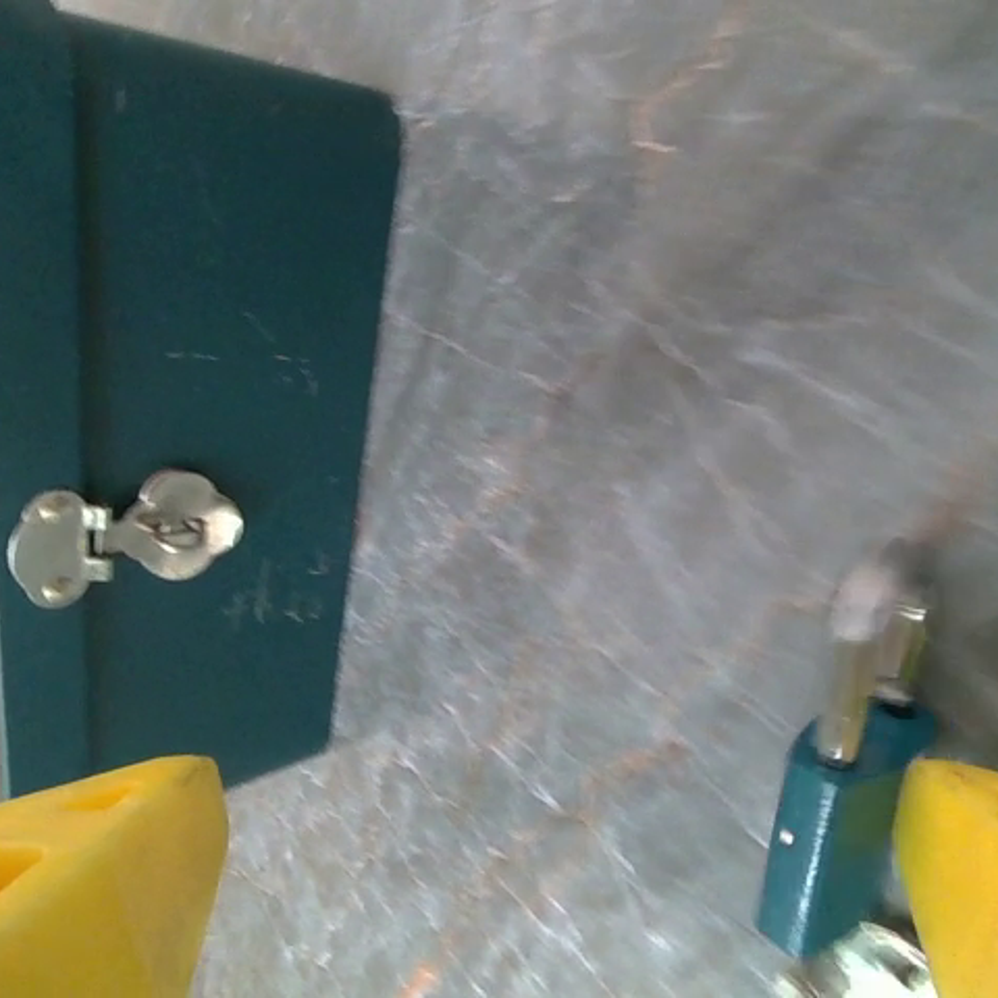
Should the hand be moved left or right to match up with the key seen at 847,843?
Right
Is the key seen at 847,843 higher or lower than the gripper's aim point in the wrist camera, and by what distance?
0.8 cm down
